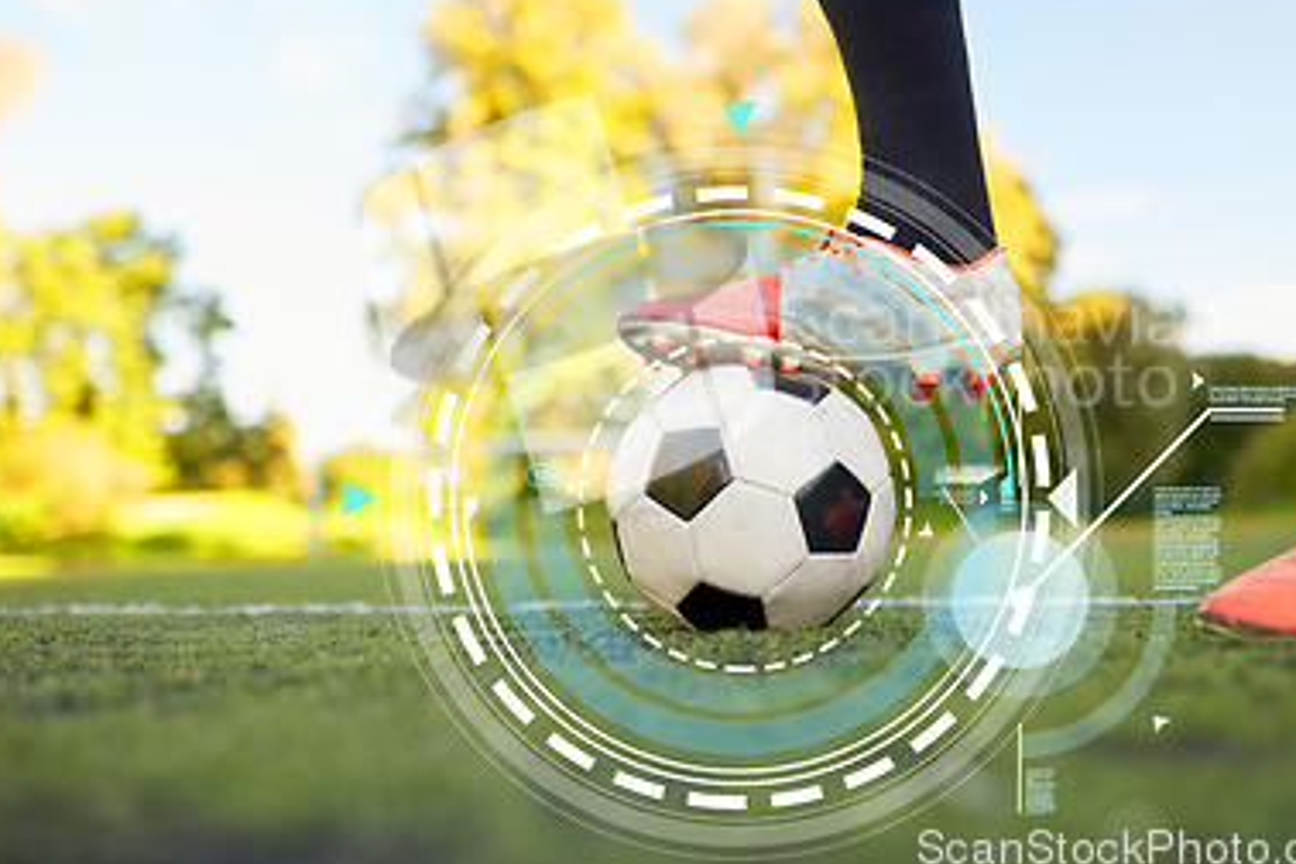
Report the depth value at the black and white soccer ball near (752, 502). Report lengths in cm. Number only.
107.5

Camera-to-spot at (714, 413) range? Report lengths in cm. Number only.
109.1

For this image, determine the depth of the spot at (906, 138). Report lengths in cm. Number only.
110.2

